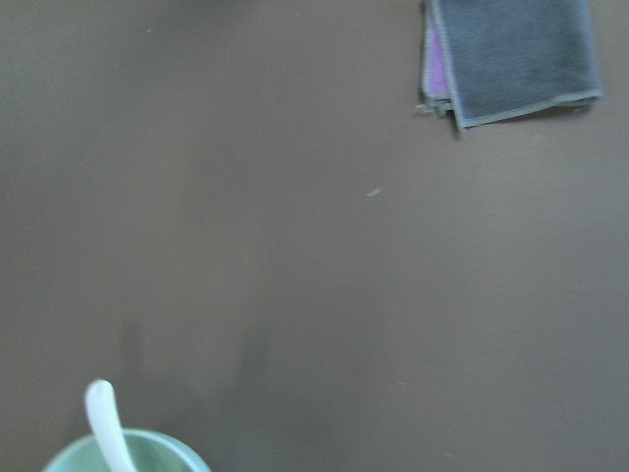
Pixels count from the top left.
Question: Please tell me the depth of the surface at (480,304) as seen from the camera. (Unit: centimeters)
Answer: 32.8 cm

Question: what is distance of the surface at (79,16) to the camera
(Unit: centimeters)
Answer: 43.9 cm

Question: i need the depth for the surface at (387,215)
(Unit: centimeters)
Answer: 35.2 cm

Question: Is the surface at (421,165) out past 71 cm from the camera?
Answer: no

